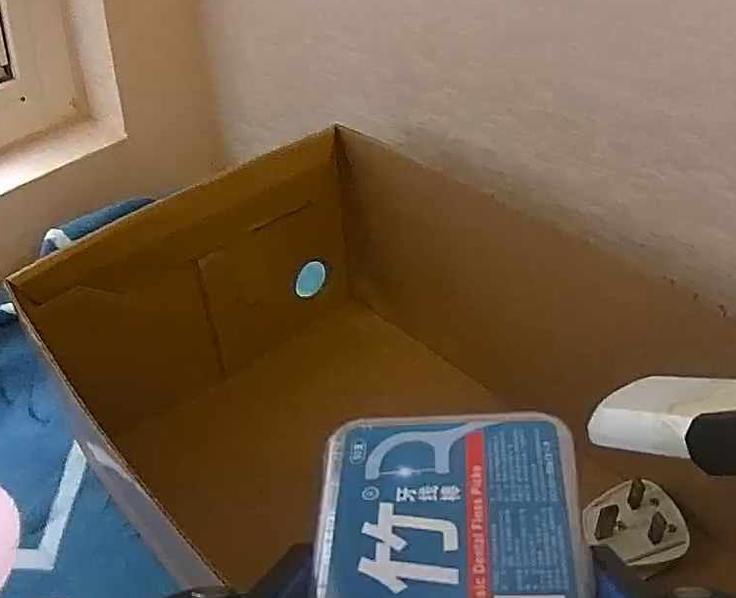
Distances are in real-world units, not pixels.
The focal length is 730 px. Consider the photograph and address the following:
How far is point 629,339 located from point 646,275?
0.122 feet

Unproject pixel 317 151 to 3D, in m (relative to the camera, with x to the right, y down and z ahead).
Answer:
(-0.030, -0.086, 0.419)

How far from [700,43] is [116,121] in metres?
0.46

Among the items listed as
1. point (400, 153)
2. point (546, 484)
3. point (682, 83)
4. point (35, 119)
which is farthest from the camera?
point (35, 119)

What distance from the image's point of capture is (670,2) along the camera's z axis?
0.935 feet

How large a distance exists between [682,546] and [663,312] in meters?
0.11

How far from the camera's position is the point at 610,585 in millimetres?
111

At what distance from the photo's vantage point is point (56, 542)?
1.175 feet

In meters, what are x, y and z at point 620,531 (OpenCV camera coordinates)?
(0.117, 0.107, 0.313)

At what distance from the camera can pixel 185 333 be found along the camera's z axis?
410mm

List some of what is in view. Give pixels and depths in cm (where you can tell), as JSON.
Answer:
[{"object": "white plug", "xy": [637, 531], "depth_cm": 31.0}, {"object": "clear floss pick box", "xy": [449, 585]}, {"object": "open cardboard box", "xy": [269, 389], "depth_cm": 43.6}]

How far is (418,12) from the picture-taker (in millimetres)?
396

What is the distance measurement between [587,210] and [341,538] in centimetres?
28.0

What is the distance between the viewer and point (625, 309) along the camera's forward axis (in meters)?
0.32

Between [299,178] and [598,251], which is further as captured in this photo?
[299,178]

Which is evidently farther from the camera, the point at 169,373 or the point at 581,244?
the point at 169,373

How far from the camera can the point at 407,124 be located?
1.453ft

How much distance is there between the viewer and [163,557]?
319 mm
